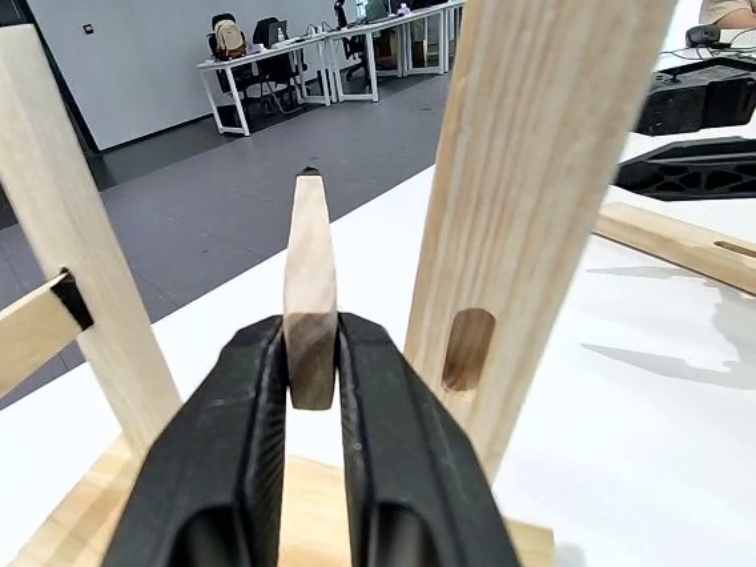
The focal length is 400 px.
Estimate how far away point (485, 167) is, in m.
0.085
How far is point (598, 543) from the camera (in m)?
0.182
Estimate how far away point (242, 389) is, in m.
0.069
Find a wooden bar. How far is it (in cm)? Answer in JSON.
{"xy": [557, 55], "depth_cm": 7.1}
